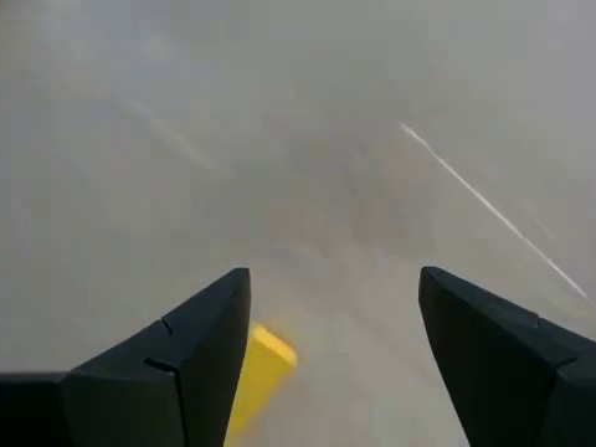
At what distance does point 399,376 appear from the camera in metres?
0.205

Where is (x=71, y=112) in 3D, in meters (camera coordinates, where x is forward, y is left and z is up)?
(0.196, 0.110, 0.054)

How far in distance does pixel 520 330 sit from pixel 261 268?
0.144 metres

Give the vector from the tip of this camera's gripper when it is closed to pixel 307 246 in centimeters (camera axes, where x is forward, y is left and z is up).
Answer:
(8.9, 0.8, 0.6)

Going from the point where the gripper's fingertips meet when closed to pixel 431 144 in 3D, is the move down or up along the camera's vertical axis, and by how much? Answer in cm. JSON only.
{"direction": "up", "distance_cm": 5.4}

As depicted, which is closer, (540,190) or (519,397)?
(519,397)

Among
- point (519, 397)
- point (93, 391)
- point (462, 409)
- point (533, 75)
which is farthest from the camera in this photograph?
point (533, 75)

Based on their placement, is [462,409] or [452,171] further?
[452,171]

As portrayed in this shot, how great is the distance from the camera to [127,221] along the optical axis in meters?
0.203

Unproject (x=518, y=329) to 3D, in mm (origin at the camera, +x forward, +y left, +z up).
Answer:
(71, -39, -19)

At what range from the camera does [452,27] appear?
0.177 m

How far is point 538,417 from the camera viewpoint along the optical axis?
0.063 meters

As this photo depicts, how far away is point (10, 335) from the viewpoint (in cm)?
21.8

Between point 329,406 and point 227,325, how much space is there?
154mm

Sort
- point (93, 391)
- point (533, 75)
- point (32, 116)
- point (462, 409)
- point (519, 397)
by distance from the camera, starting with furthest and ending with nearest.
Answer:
point (32, 116) → point (533, 75) → point (462, 409) → point (519, 397) → point (93, 391)

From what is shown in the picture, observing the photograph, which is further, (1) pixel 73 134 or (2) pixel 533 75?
(1) pixel 73 134

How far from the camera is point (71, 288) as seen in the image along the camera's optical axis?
211 mm

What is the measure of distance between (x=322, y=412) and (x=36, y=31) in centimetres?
23.7

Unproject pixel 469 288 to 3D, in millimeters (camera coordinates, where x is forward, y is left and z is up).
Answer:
(91, -39, -15)

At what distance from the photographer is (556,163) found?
0.183 meters

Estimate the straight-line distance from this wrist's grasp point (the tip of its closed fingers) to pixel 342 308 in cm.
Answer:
9.7

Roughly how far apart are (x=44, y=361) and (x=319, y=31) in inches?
8.78

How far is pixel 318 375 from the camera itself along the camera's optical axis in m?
0.208

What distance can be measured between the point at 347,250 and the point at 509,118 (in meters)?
0.097

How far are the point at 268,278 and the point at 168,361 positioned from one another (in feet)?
0.465

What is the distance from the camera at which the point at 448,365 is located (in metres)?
0.094

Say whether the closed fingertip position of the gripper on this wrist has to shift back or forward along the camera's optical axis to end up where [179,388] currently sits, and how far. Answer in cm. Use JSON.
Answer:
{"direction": "back", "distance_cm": 5.0}
